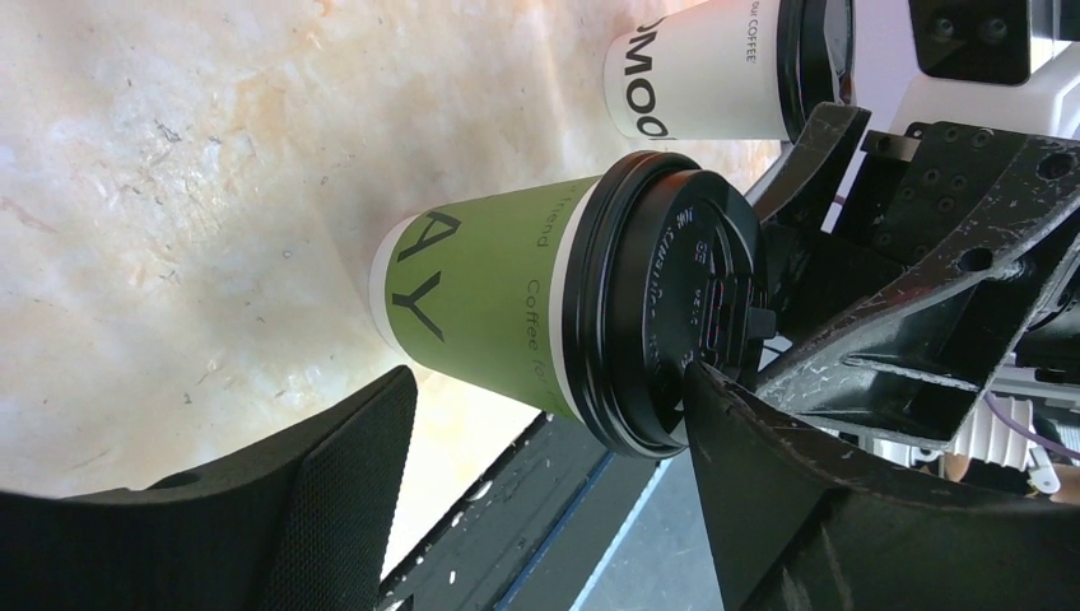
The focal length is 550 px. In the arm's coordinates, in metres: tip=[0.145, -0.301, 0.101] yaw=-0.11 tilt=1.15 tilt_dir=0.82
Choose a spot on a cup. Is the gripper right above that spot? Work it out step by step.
Cup: pixel (549, 295)
Spot straight below the gripper: (526, 373)
Error right in the picture ~ -0.009 m (as if seen from straight overhead; perspective puts the point's pixel right of the landing spot)
Error up in the picture ~ 0.022 m
Picture right, in the arm's axes = (cos(yaw), sin(yaw)) = (cos(-0.11), sin(-0.11)) = (0.994, -0.110)
Picture up, in the arm's axes = (-sin(yaw), cos(yaw)) = (0.110, 0.994)
Move = error right * picture right + error up * picture up = -0.009 * (0.994, -0.110) + 0.022 * (0.110, 0.994) = (-0.007, 0.023) m
New position = tip + move = (0.145, -0.301) + (-0.007, 0.023) = (0.138, -0.278) m
Distance to move = sqrt((-0.007)**2 + 0.023**2) = 0.024 m
Lined up (within 0.02 m)? 0.024 >= 0.02, so no
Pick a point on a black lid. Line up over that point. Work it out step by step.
Black lid: pixel (815, 28)
Spot straight below the gripper: (526, 373)
Error right in the picture ~ 0.157 m
Error up in the picture ~ 0.141 m
Picture right, in the arm's axes = (cos(yaw), sin(yaw)) = (cos(-0.11), sin(-0.11)) = (0.994, -0.110)
Picture up, in the arm's axes = (-sin(yaw), cos(yaw)) = (0.110, 0.994)
Move = error right * picture right + error up * picture up = 0.157 * (0.994, -0.110) + 0.141 * (0.110, 0.994) = (0.172, 0.123) m
New position = tip + move = (0.145, -0.301) + (0.172, 0.123) = (0.317, -0.178) m
Distance to move = sqrt(0.172**2 + 0.123**2) = 0.211 m
Lined up to begin with (within 0.02 m)? 0.211 >= 0.02, so no
